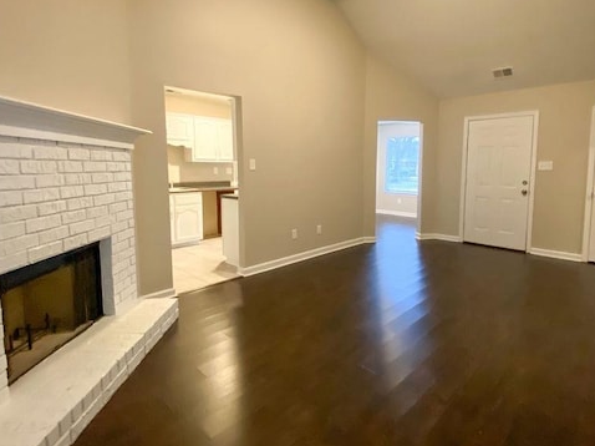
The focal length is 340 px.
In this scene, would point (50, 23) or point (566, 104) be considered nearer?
point (50, 23)

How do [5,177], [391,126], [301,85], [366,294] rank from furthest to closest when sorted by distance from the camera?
[391,126]
[301,85]
[366,294]
[5,177]

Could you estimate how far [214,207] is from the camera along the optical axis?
19.5ft

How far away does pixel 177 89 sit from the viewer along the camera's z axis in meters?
3.15

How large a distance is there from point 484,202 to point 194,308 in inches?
172

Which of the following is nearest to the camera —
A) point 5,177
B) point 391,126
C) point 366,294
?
point 5,177

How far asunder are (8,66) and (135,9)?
48.0 inches

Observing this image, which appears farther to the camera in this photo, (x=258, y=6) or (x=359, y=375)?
(x=258, y=6)

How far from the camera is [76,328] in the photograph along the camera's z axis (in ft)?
7.87

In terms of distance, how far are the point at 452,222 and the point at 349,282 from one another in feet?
9.07

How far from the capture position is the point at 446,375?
205cm

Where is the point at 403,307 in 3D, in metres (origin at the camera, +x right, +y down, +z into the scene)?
(0.94, 0.73, 3.01)

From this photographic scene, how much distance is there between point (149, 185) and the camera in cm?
307

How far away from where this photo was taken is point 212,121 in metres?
5.68

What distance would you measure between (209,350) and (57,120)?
1679mm

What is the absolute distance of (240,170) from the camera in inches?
146

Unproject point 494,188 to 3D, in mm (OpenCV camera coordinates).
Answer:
(2972, -524, 4921)

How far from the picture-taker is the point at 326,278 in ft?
12.4

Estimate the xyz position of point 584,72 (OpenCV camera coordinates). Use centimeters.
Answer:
(353, -184, 385)

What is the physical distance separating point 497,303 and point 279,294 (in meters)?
2.00

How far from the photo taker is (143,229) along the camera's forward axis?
3.09 meters

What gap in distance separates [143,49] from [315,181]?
2406 millimetres
